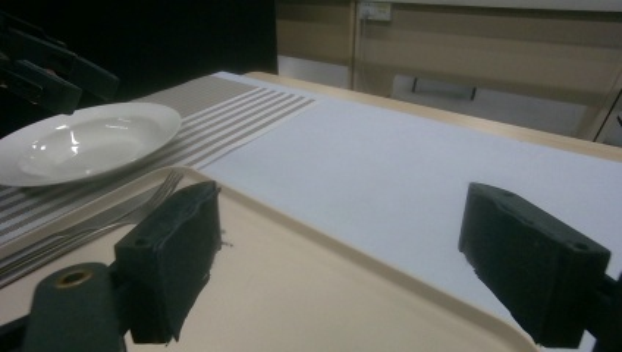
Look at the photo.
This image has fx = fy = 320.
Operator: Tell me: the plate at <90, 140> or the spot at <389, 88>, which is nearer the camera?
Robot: the plate at <90, 140>
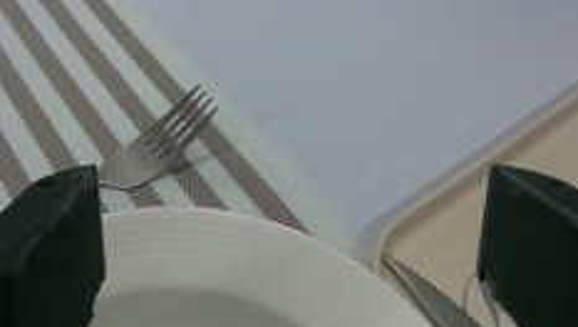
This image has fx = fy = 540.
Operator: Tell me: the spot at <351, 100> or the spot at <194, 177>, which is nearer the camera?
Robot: the spot at <194, 177>
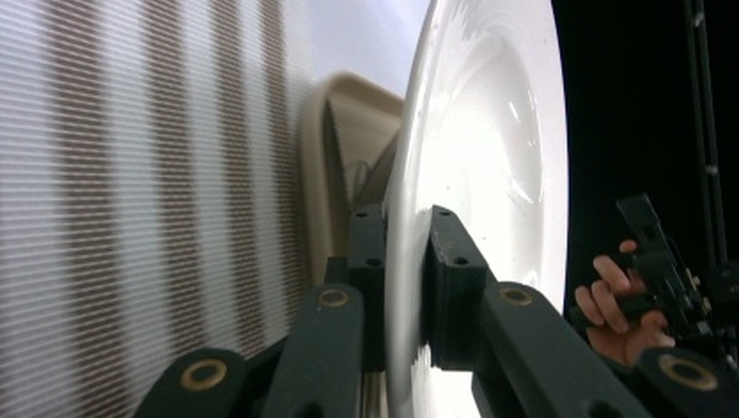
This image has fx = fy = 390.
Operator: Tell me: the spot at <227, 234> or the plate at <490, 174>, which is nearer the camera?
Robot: the spot at <227, 234>
